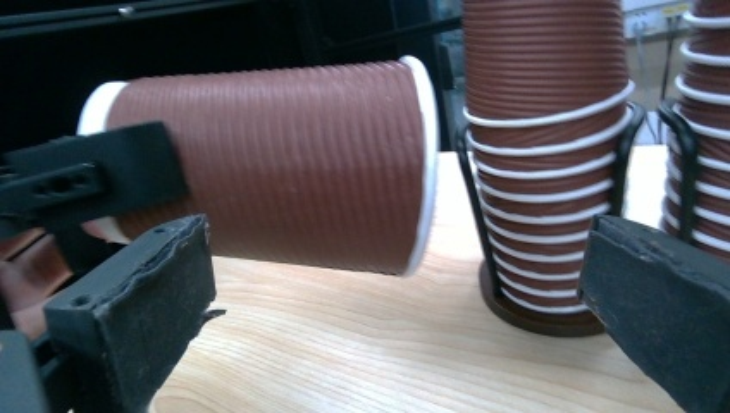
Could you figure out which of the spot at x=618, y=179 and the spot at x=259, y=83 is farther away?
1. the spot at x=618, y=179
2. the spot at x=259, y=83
1
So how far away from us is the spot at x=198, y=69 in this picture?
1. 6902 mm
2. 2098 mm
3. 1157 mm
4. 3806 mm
3
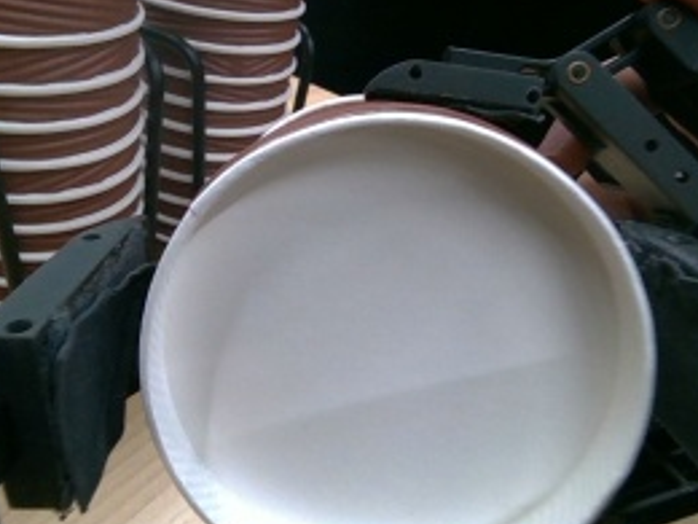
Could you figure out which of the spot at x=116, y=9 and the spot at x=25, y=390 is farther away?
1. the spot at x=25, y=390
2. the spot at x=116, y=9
2
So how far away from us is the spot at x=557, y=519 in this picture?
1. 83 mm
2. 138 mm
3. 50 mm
1
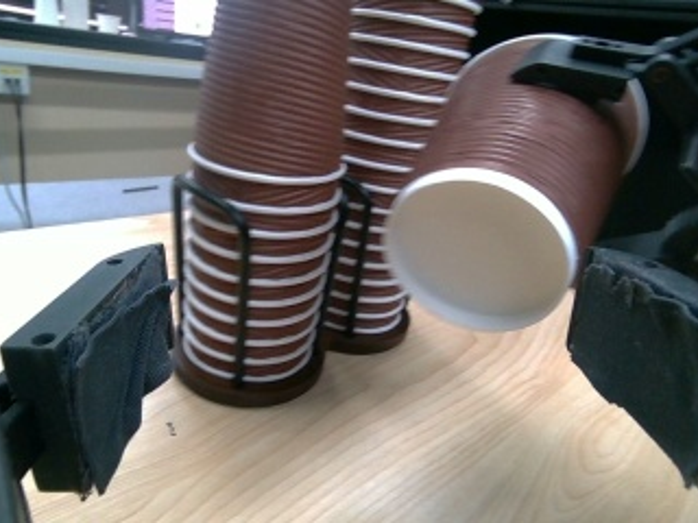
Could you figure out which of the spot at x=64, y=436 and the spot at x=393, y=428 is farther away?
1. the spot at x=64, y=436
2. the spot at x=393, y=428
2
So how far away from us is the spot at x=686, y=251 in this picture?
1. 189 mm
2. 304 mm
1
